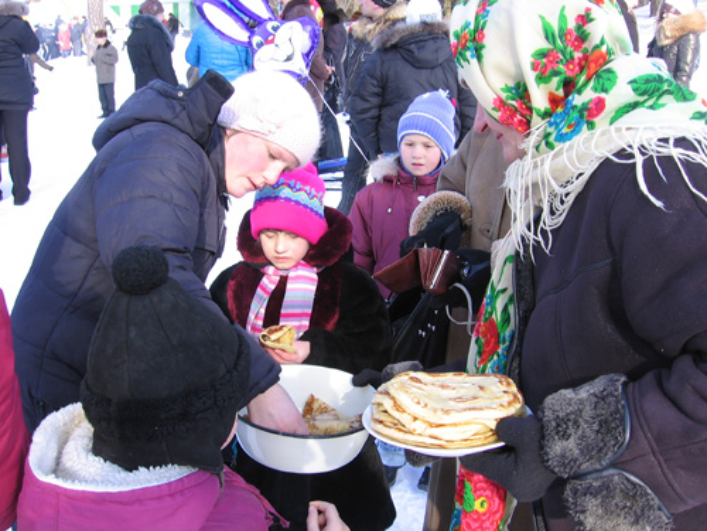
<question>How far is the white knitted hat at (275, 112) from where the picture was taken, in feet?</question>
<answer>6.0 ft</answer>
<question>what is distance of the pink and white knit hat at (291, 206) to the camera
I need it in feet.</question>
<answer>7.2 ft</answer>
<question>quick q: the black fur hat at (163, 371) farther from cam than the spot at (266, 84)? (Y/N)</question>
<answer>N</answer>
